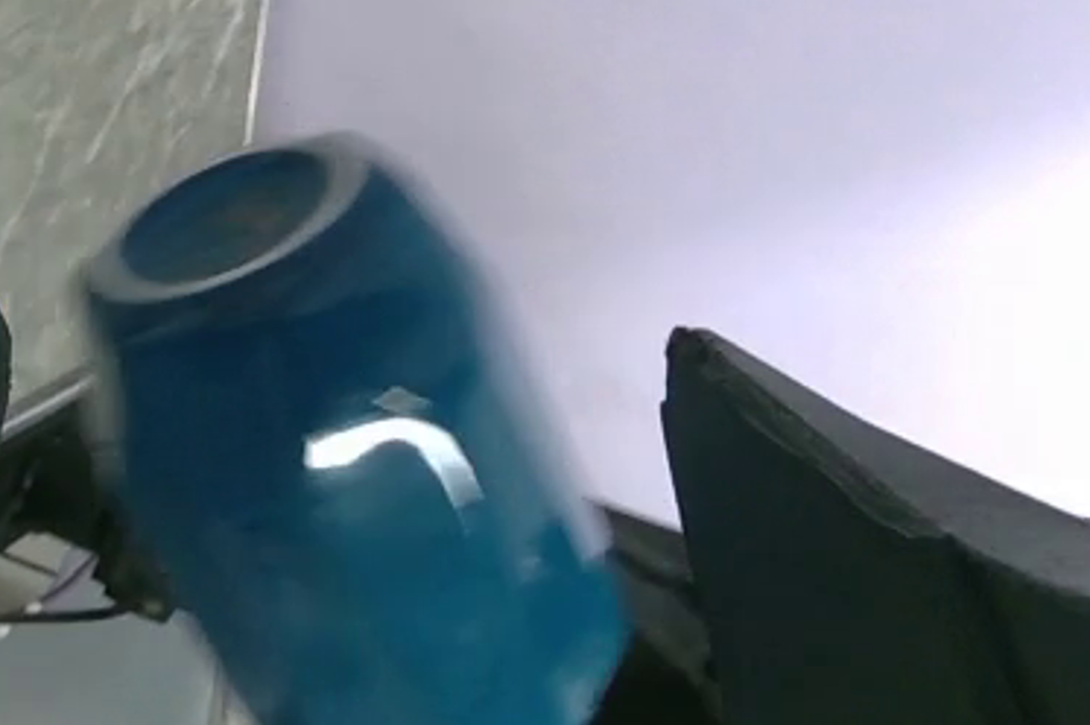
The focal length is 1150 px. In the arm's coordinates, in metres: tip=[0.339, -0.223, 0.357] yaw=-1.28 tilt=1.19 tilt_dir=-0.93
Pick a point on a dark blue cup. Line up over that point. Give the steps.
Dark blue cup: pixel (346, 489)
Spot straight below the gripper: left of the picture
Gap right in the picture ≈ 0.015 m
Gap up in the picture ≈ -0.044 m
Picture right, in the arm's axes = (cos(yaw), sin(yaw)) = (cos(-1.28), sin(-1.28)) = (0.287, -0.958)
Picture up, in the arm's axes = (-sin(yaw), cos(yaw)) = (0.958, 0.287)
Move = gap right × picture right + gap up × picture up = 0.015 × (0.287, -0.958) + (-0.044) × (0.958, 0.287) = (-0.038, -0.027) m
Goal = tip + move = (0.339, -0.223) + (-0.038, -0.027) = (0.301, -0.250) m
Distance to move = √((-0.038)² + (-0.027)²) = 0.047 m
Lined up before moving (within 0.02 m)? 0.047 ≥ 0.02, so no
